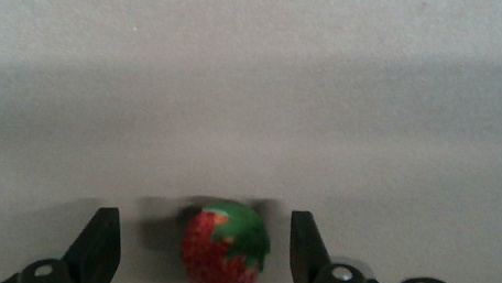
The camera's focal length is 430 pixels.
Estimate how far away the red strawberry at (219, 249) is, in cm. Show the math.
Physical span ≈ 3.2 cm
Opposite edges: (182, 249), (269, 249)
Span in pixels = 269 - 182 = 87 px
Distance = focal length * physical span / span in pixels = 430 * 3.2 / 87 = 15.8 cm
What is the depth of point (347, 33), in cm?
16.1
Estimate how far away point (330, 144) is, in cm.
16.5
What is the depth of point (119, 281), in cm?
16.6
